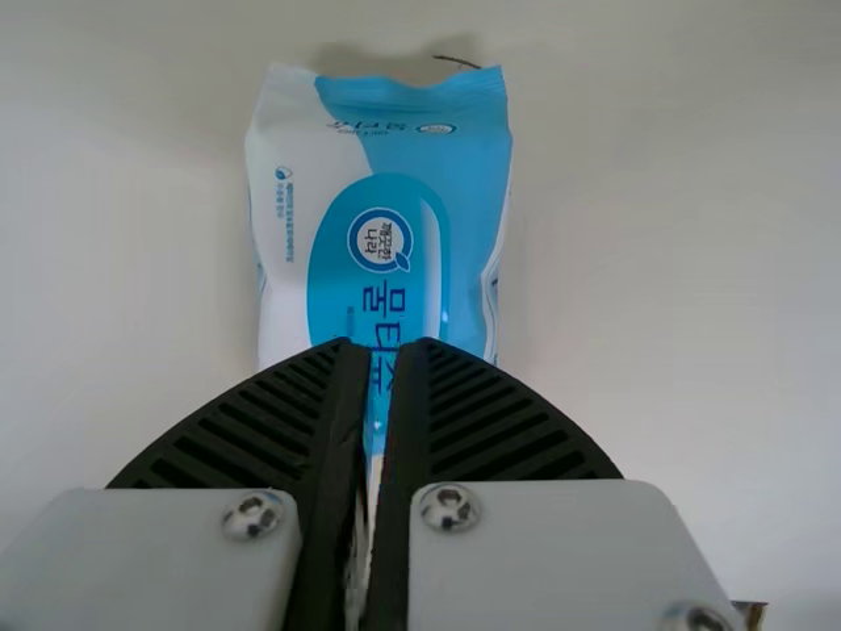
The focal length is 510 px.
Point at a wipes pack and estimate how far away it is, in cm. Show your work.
Pixel: (377, 176)
Opposite edges: (258, 260), (497, 263)
Apparent size = sqrt((497 - 258)^2 + (263 - 260)^2) = 239 px
Real size: about 7.5 cm
Depth = focal length * real size / apparent size = 510 * 7.5 / 239 = 16.0 cm
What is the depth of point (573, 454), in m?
0.083
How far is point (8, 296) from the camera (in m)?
0.203
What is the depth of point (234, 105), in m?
0.188
